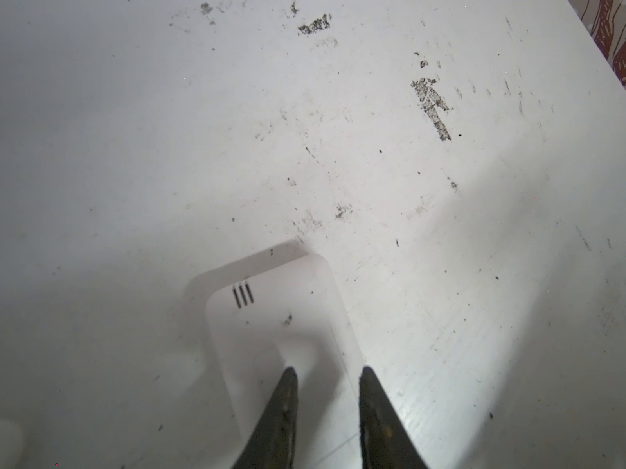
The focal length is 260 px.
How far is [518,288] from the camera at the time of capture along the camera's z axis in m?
0.166

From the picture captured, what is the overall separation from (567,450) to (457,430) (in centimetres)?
8.3

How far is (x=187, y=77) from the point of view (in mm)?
131

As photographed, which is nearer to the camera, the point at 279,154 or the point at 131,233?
the point at 131,233

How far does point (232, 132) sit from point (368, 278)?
0.097 metres

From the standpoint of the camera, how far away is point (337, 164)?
0.145m

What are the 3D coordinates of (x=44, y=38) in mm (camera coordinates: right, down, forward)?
(-114, -78, 117)

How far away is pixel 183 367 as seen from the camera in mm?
106

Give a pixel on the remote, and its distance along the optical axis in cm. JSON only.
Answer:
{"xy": [277, 321], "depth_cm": 10.4}

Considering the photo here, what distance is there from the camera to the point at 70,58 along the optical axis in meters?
0.118

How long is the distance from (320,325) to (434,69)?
190 millimetres

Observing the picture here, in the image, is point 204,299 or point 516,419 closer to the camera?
point 204,299

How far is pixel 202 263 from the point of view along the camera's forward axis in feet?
0.379

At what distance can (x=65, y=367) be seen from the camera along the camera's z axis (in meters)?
0.097

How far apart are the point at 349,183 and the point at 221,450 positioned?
12.4cm

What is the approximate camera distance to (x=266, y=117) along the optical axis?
139 mm

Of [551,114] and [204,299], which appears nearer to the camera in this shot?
[204,299]

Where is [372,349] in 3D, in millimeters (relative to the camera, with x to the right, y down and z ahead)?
(29, 52, 129)
